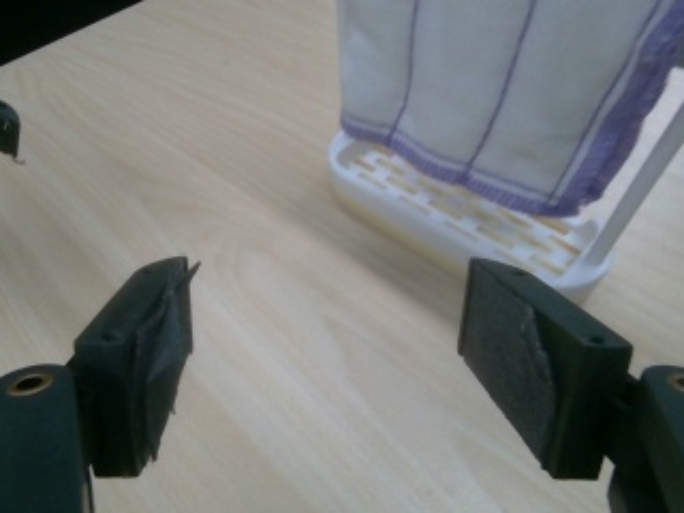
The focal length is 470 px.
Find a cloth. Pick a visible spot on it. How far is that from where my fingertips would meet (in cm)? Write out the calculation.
Where the fingertips would meet: at (320, 283), depth ≈ 11.2 cm
Cloth: at (503, 90), depth ≈ 17.5 cm
Ahead = object depth - fingertip depth = 17.5 - 11.2 = 6.3 cm
Right of the fingertips ≈ 7.5 cm
Down from the fingertips ≈ -6.9 cm
Total distance = √(ahead² + right² + down²) = √(6.3² + 7.5² + (-6.9)²) = 12.0 cm
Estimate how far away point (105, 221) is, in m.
0.31
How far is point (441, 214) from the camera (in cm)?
26.7
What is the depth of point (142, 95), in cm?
40.3
